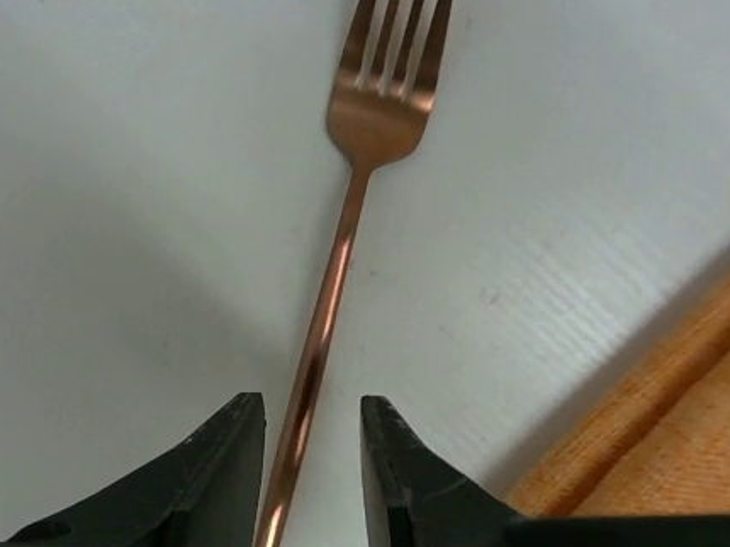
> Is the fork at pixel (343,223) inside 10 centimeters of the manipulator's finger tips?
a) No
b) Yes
b) Yes
